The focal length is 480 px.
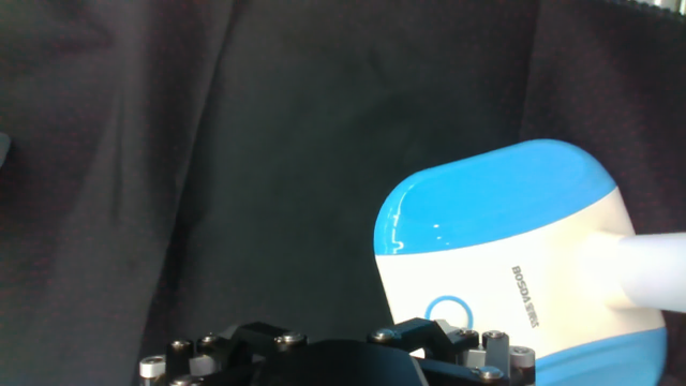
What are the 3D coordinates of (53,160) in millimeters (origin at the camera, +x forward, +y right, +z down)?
(302, -182, -18)

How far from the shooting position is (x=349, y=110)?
0.316 metres

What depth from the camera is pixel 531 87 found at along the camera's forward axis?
32.4 centimetres

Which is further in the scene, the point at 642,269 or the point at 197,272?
the point at 197,272

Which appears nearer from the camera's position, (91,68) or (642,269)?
(642,269)

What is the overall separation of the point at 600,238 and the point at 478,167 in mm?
78

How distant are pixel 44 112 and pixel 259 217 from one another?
15.0 cm

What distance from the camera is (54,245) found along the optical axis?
295 mm

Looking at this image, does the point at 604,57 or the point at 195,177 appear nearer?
the point at 195,177

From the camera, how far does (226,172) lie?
1.005 feet

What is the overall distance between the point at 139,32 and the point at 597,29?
30.4 cm

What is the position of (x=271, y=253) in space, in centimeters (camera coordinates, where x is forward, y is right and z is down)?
(30.2, -4.6, 4.1)

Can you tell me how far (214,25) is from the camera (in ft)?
1.041

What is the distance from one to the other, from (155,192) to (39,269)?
8.2 cm

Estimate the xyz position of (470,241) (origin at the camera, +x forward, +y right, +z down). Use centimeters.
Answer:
(28.1, 7.2, 3.1)

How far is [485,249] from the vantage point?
27.9 centimetres

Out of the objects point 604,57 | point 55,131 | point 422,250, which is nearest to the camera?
point 422,250

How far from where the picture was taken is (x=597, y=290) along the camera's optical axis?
0.895ft

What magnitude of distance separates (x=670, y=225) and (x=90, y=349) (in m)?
0.369

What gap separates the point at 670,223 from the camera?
314 mm

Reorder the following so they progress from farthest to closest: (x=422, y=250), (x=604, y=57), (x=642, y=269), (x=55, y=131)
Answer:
1. (x=604, y=57)
2. (x=55, y=131)
3. (x=422, y=250)
4. (x=642, y=269)

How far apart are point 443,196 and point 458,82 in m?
0.084

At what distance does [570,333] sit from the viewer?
27.3 centimetres
